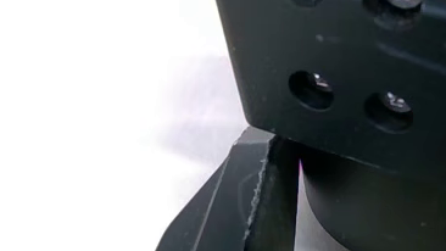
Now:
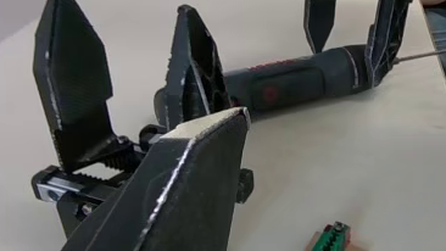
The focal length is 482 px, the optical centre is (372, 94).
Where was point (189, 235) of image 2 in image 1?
on the gripper
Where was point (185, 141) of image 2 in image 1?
on the gripper
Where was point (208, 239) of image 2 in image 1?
on the gripper
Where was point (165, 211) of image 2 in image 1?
on the gripper
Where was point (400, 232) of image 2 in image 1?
out of view
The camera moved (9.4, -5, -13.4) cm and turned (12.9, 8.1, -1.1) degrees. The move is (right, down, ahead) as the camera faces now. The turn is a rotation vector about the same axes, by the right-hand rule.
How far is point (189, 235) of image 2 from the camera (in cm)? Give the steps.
Same point in image 1: it moves with the camera, so can't triangulate
Depth by eye ≈ 7.1 cm
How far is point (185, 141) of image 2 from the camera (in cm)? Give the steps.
Same point in image 1: it moves with the camera, so can't triangulate
Depth by eye ≈ 7.8 cm
